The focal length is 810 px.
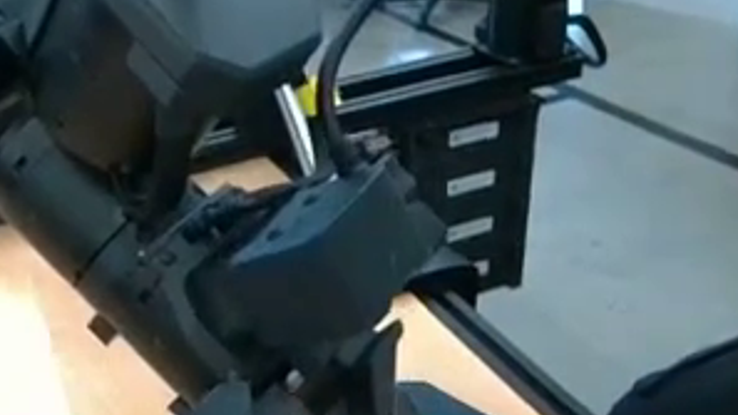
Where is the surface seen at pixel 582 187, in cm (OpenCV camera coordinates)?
(55.7, -4.6, 226.3)

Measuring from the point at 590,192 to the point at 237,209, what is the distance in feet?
6.751

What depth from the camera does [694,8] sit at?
139.88 inches

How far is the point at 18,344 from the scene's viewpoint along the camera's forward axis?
0.399 metres

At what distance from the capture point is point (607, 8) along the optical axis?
373.9cm

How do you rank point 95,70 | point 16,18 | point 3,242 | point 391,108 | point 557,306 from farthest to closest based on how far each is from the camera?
1. point 557,306
2. point 391,108
3. point 3,242
4. point 16,18
5. point 95,70

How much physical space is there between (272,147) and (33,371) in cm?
26.0

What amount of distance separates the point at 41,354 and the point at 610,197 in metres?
1.969

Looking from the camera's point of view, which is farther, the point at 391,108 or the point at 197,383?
the point at 391,108

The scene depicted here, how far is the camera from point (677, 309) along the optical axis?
1.744m

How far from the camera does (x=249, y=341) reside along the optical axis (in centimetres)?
25.2

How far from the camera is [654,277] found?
1.862 meters

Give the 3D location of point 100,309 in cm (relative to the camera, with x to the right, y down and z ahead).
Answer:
(-9.0, 3.4, 25.9)

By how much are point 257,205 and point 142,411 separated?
140mm

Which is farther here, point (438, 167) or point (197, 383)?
point (438, 167)

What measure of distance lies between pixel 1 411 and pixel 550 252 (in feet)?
5.632

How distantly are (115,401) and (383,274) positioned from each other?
189 millimetres

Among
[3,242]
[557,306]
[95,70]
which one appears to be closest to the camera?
[95,70]

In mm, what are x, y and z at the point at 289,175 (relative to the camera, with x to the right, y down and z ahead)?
(-57, -22, 567)

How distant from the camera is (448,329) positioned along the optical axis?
15.70 inches

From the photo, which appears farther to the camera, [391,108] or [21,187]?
[391,108]

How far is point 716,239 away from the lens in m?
1.996

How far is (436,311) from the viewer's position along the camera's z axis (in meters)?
0.414
